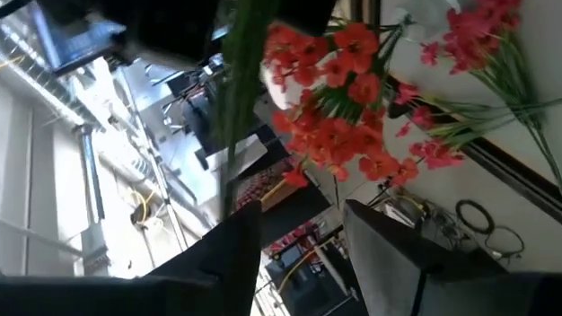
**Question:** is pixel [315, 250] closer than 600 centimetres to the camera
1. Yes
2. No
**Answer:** 1

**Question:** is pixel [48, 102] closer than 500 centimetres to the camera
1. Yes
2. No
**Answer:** 1

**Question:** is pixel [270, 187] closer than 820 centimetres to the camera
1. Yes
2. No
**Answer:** 1

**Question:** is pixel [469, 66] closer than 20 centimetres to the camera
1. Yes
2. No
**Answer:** 2

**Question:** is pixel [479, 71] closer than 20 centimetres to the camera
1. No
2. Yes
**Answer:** 1

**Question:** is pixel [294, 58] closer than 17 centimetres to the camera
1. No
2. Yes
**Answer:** 1

